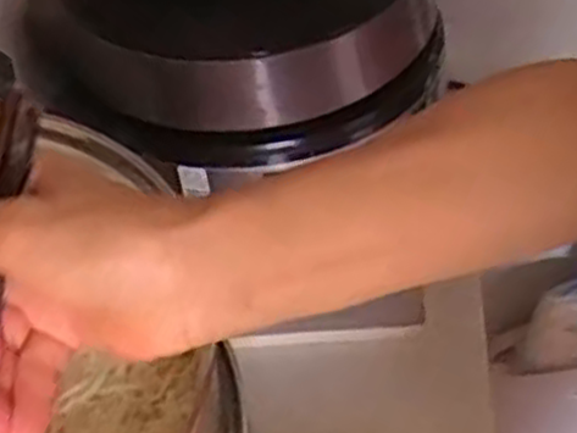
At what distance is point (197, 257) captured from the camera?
297 mm

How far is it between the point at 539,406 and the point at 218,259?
0.95 m

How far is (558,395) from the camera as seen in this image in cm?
113.7

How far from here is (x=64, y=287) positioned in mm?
298

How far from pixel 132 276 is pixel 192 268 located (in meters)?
0.02

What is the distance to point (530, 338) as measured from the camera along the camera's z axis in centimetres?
106.6

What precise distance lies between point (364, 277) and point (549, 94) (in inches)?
4.14

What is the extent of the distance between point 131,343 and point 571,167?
185 millimetres

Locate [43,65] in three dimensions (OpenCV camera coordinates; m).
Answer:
(-0.175, -0.107, 0.665)

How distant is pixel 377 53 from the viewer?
0.62 m

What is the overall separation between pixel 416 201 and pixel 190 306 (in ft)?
0.31

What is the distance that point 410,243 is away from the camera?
13.68 inches

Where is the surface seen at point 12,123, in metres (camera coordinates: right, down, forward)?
(-0.095, -0.031, 0.320)

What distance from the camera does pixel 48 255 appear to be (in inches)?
11.52

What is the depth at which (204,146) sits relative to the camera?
24.35 inches

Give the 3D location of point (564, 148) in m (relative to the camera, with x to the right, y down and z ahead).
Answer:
(0.110, -0.027, 0.361)

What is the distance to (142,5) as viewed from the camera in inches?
26.52
